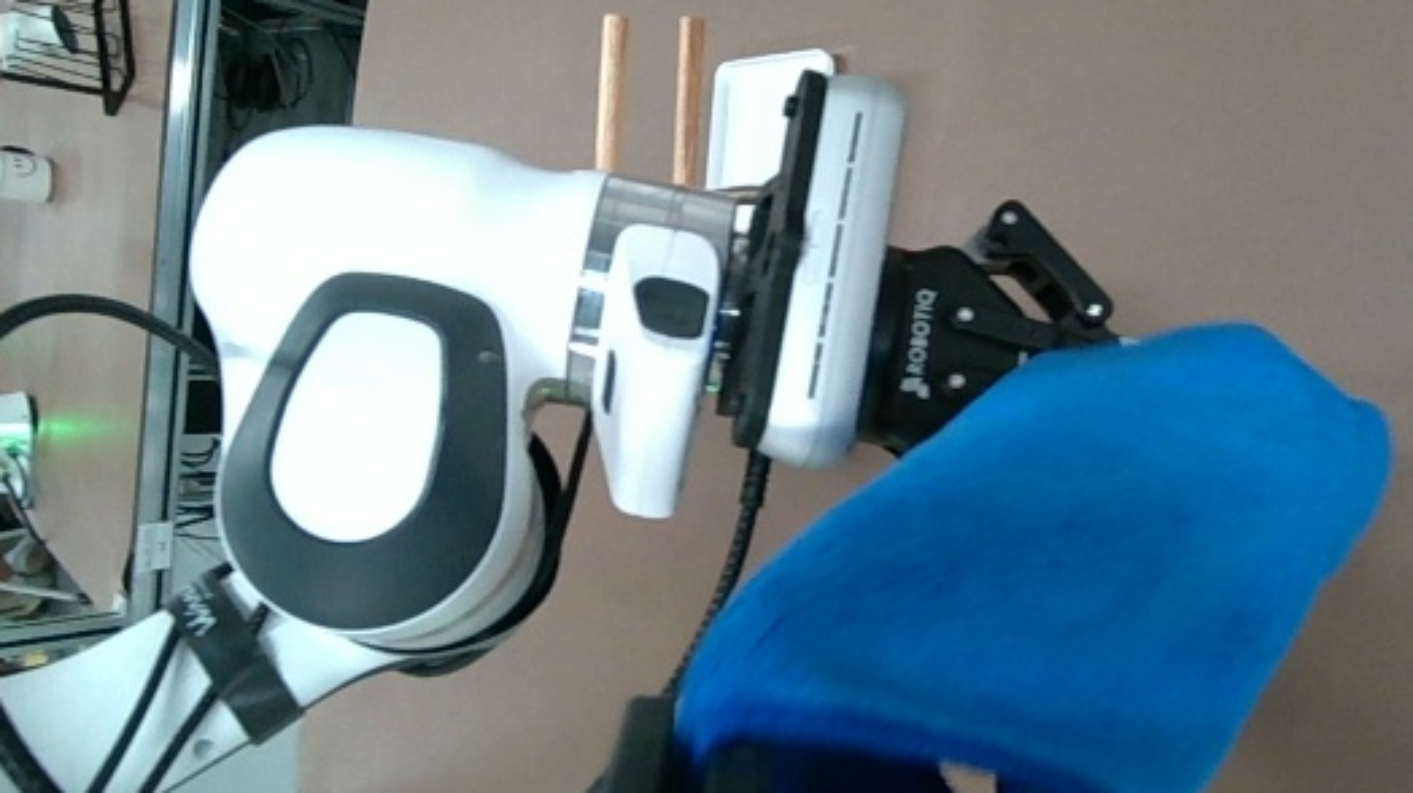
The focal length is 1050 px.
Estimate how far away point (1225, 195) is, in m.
0.528
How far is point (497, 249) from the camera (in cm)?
36.5
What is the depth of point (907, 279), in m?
0.362
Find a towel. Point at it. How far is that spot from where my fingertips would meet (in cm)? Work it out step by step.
Where the fingertips would meet: pixel (698, 762), depth: about 16.4 cm
Towel: pixel (1058, 605), depth: about 16.3 cm
Ahead = object depth - fingertip depth = 16.3 - 16.4 = -0.1 cm
Right of the fingertips: about 5.6 cm
Down from the fingertips: about -2.5 cm
Distance = sqrt(ahead^2 + right^2 + down^2) = sqrt((-0.1)^2 + 5.6^2 + (-2.5)^2) = 6.1 cm
